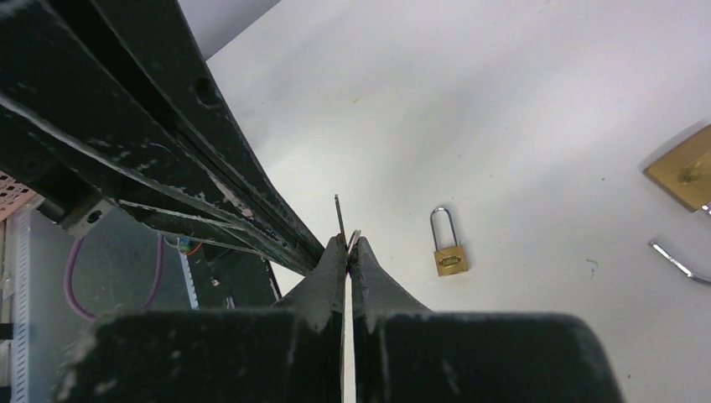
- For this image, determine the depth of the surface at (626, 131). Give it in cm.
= 35.1
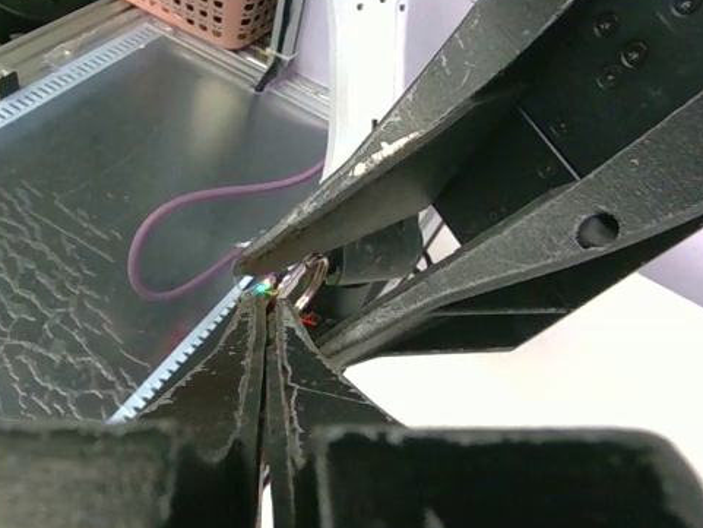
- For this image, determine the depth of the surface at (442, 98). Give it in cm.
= 16.1
